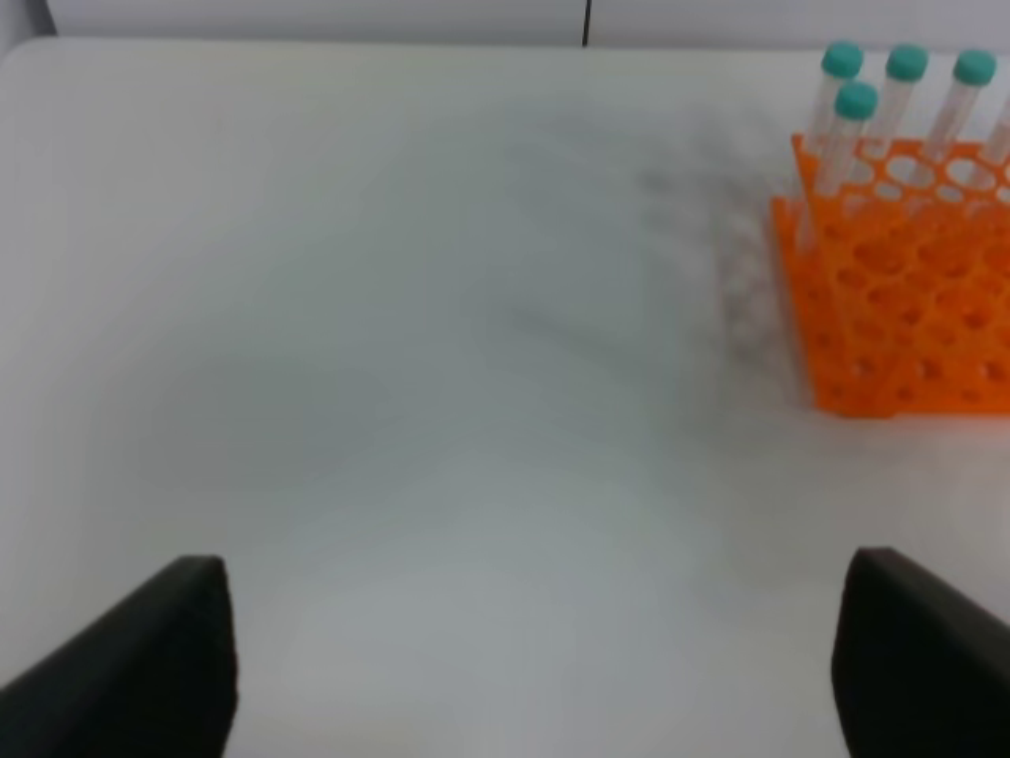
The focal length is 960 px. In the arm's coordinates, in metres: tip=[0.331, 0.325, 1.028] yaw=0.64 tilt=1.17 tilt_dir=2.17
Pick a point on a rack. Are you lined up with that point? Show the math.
Rack: pixel (900, 285)
Going straight down, the gripper lands: below the image
Error right in the image ≈ 0.222 m
Error up in the image ≈ 0.327 m
Image right, in the arm's axes = (cos(yaw), sin(yaw)) = (cos(0.64), sin(0.64)) = (0.802, 0.597)
Image up, in the arm's axes = (-sin(yaw), cos(yaw)) = (-0.597, 0.802)
Move = error right · image right + error up · image up = 0.222 · (0.802, 0.597) + 0.327 · (-0.597, 0.802) = (-0.017, 0.395) m
Goal = tip + move = (0.331, 0.325) + (-0.017, 0.395) = (0.314, 0.720) m
Length of the move = √((-0.017)² + 0.395²) = 0.395 m
Lined up (within 0.02 m)? 0.395 ≥ 0.02, so no
